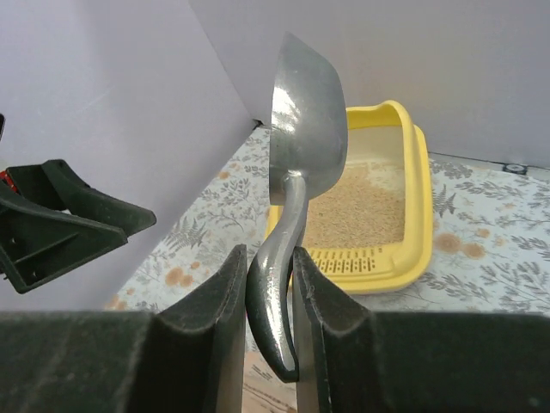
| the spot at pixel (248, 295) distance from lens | 12 centimetres |
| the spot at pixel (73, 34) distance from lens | 63 centimetres |
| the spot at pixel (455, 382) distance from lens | 3 centimetres |
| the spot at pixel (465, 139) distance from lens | 66 centimetres |
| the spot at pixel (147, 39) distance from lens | 74 centimetres |
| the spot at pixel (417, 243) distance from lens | 49 centimetres |
